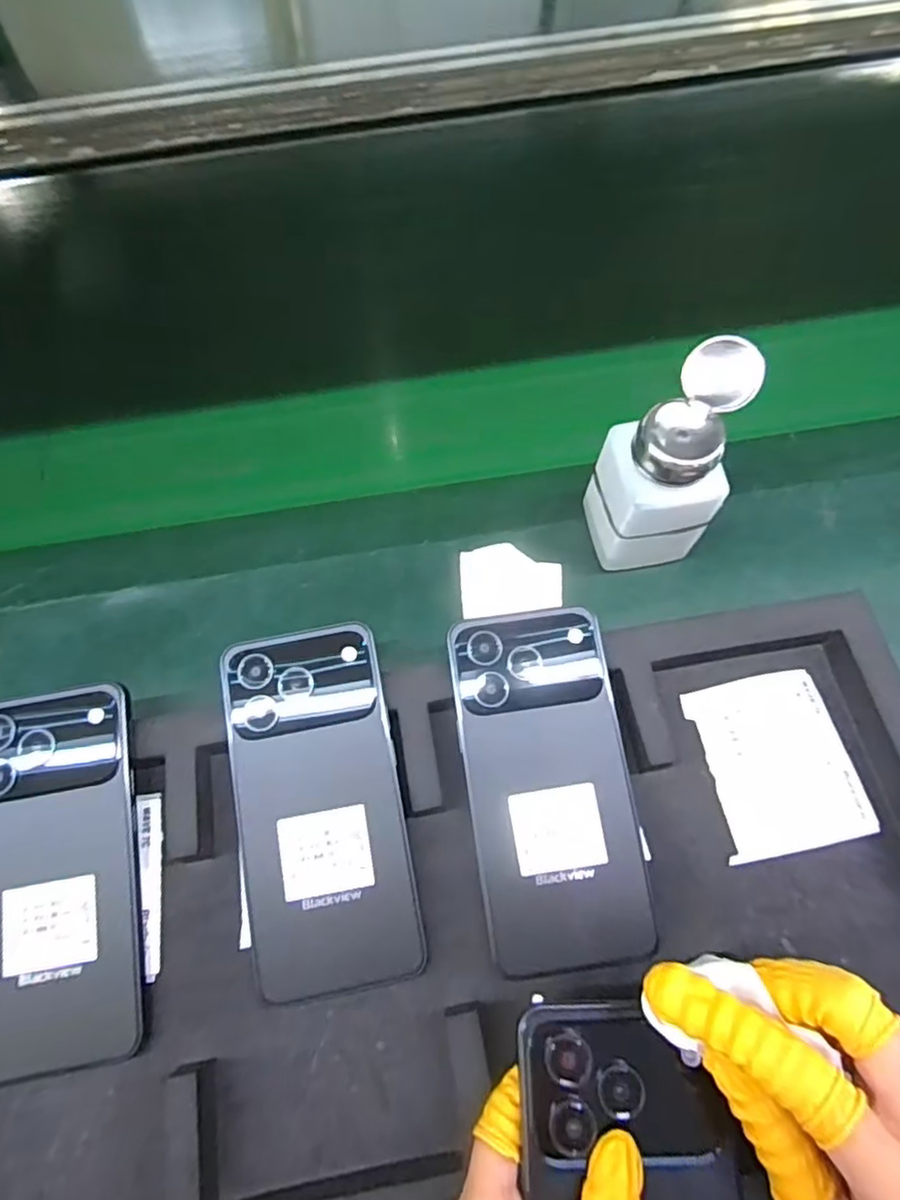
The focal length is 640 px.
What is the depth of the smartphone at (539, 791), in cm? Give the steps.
Edge pixels: (522, 614), (578, 970)
Physical size parallel to the image plane: about 16.9 cm
Apparent size = sqrt((578 - 522)^2 + (970 - 614)^2) = 360 px
Distance = focal length * physical size / apparent size = 640 * 16.9 / 360 = 30.0 cm
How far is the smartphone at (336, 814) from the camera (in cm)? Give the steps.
Edge pixels: (288, 636), (346, 990)
Physical size parallel to the image plane: about 16.8 cm
Apparent size = sqrt((346 - 288)^2 + (990 - 636)^2) = 359 px
Distance = focal length * physical size / apparent size = 640 * 16.8 / 359 = 29.9 cm
